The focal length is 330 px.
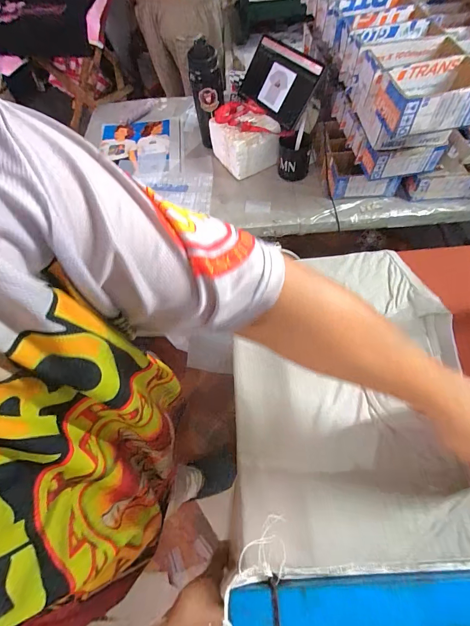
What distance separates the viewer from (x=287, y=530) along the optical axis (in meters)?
0.404

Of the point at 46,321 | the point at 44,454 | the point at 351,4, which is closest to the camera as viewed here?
the point at 46,321

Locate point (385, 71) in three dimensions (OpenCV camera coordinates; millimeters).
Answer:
(252, -405, 491)

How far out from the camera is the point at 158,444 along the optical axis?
461 millimetres

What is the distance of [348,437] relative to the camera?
432mm

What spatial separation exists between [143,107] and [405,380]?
3.763ft

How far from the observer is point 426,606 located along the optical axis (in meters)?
0.271

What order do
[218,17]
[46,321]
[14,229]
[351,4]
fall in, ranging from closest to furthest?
1. [14,229]
2. [46,321]
3. [351,4]
4. [218,17]

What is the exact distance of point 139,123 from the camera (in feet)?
3.199

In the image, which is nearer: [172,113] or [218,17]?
[172,113]

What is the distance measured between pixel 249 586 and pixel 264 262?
0.849 feet

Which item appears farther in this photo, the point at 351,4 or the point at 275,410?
the point at 351,4

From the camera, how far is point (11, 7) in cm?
139.5

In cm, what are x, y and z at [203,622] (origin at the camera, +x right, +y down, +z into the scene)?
(-3.5, 35.7, 43.6)

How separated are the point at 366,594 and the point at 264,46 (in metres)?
1.019

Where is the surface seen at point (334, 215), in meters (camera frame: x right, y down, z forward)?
(0.239, -0.237, 0.748)

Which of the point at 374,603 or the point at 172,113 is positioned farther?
the point at 172,113

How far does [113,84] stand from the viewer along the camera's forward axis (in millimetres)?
2156

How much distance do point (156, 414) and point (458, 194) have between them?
80.6 centimetres

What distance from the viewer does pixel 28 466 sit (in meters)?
0.274

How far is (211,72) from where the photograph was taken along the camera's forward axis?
2.374 ft

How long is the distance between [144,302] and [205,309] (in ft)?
0.143

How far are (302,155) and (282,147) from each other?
5.3cm
